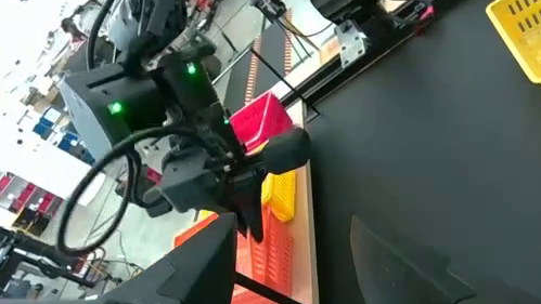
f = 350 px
pixel (9, 111) z-depth	447.5 centimeters.
pixel (284, 303) range from camera	33.6 centimeters.
distance from camera to pixel (504, 261)	30.2 centimeters.
pixel (176, 56) to pixel (504, 261) straight line	34.7 centimeters.
pixel (499, 256) ↔ pixel (205, 17) distance	557.0 centimeters.
foreground pick, pixel (205, 17) vs pixel (12, 164)	Pixel (12, 164).
viewer distance to pixel (176, 56)	33.2 centimeters.
